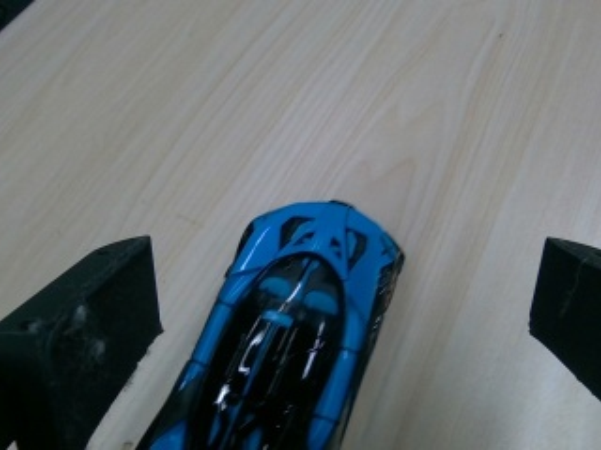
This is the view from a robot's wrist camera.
Operator: Distance of the point at <239, 312> from the lens?
Robot: 16cm
Operator: Please compute the straight-line distance between the point at <207, 254> and the point at <239, 312>.
Robot: 6cm
Operator: Which is the more faraway one, the point at <350, 349> or the point at <246, 130>?
Robot: the point at <246, 130>
Operator: What's the z-distance of the point at <228, 203> from the camera?
Robot: 22cm
